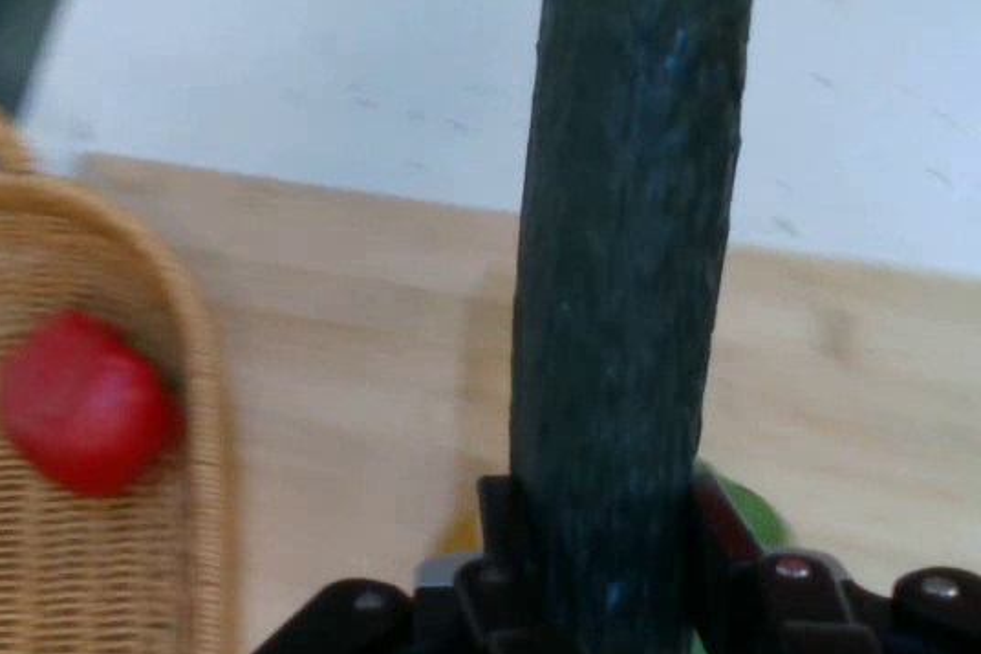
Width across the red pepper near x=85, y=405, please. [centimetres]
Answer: 7.5 cm
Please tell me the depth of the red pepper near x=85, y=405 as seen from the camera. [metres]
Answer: 0.444 m
